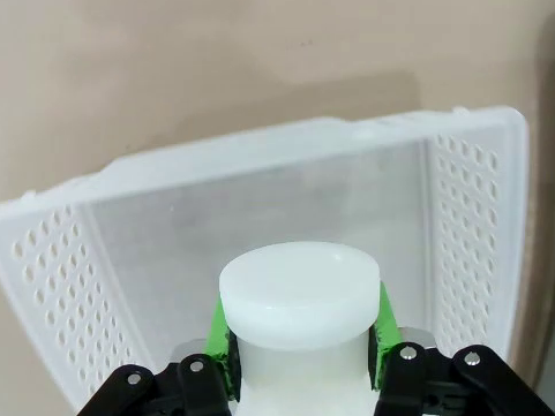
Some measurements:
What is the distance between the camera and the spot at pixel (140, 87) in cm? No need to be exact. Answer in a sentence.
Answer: I'd say 19 centimetres.
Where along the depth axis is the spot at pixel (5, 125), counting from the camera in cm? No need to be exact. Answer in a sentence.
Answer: The spot at pixel (5, 125) sits about 19 centimetres away.
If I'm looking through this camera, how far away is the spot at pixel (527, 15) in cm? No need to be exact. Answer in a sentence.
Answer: The camera is 18 centimetres from the spot at pixel (527, 15).
